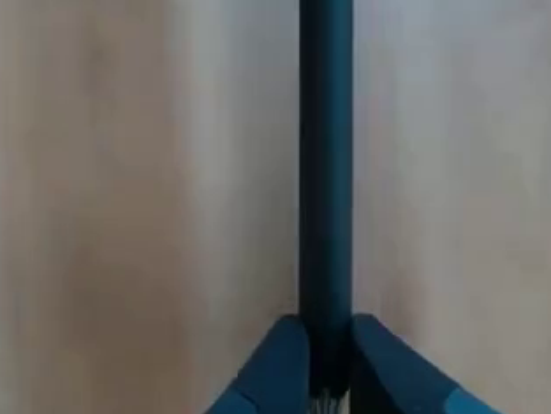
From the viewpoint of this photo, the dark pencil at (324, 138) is 10cm away.
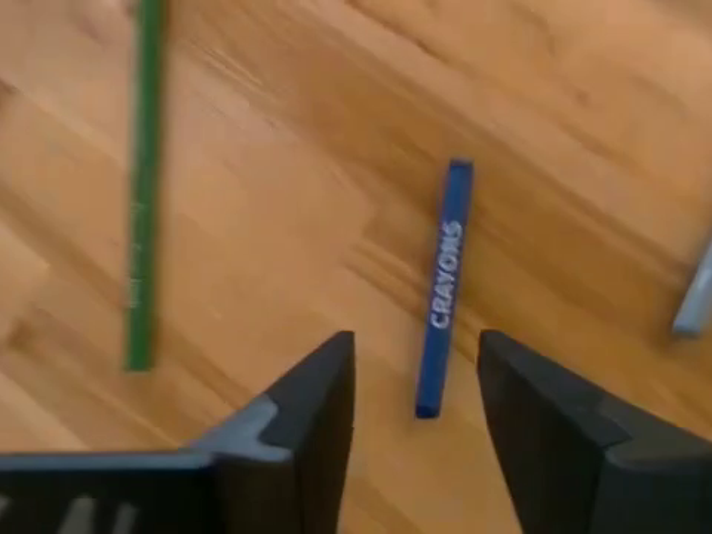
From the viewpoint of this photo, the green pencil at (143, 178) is 17cm away.
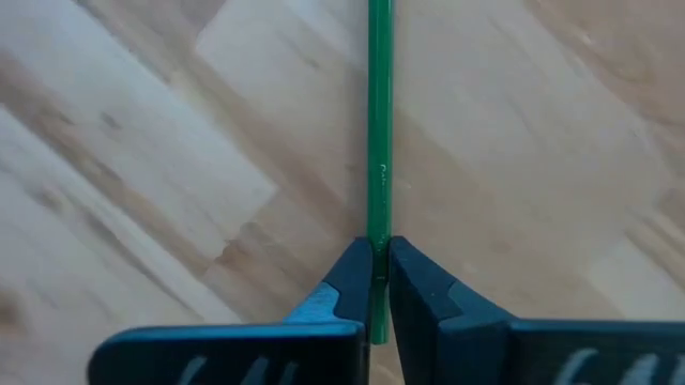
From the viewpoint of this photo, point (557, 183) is 10cm away.
